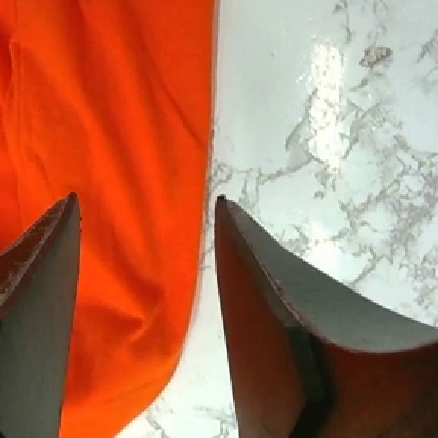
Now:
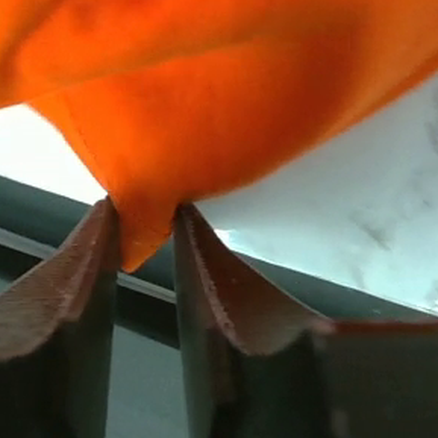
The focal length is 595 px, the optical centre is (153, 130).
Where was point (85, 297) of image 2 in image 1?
on the gripper
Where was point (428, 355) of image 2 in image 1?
on the gripper
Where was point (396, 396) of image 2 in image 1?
on the gripper
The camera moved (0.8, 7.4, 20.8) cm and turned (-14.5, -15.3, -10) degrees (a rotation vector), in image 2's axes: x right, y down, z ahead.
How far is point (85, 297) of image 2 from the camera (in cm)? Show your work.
In image 1: it moves with the camera, so can't triangulate
Estimated depth ≈ 8.6 cm
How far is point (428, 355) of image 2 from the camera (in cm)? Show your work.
In image 1: it moves with the camera, so can't triangulate
Estimated depth ≈ 3.2 cm
